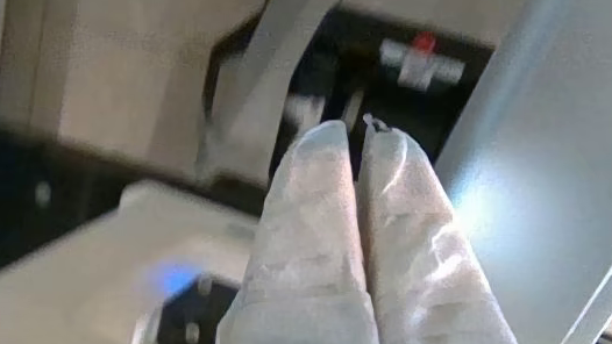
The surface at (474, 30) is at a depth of 1040 millimetres.
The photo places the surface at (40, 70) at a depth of 1450 millimetres.
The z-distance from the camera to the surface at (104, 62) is 1399 millimetres.
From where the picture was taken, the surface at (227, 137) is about 1141 millimetres away.
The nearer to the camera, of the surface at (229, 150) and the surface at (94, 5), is the surface at (229, 150).
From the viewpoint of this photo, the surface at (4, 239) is 544 millimetres away.
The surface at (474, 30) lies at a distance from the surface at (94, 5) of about 707 millimetres.
